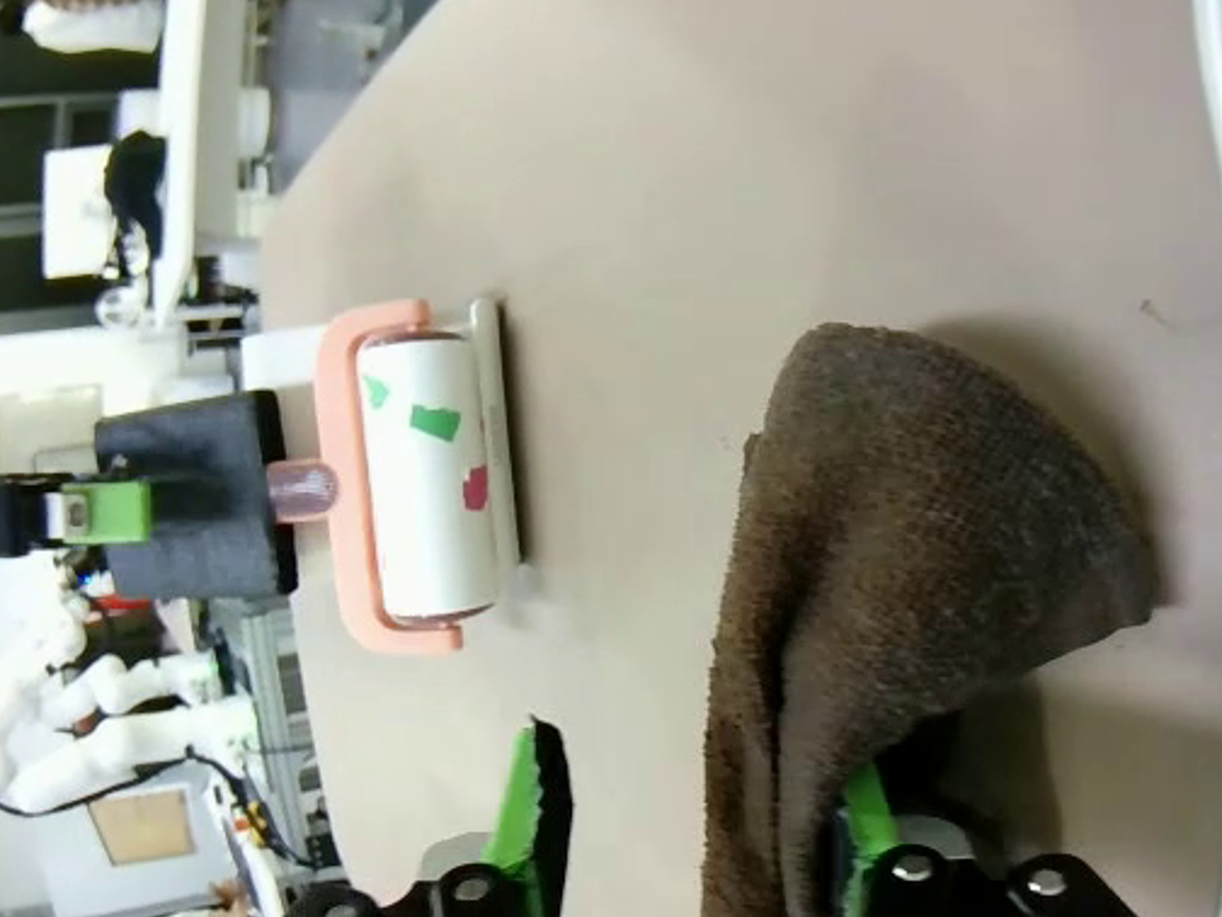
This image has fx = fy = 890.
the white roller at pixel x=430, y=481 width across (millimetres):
46
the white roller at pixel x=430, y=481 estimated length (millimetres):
105
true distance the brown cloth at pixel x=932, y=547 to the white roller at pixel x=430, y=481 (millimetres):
234
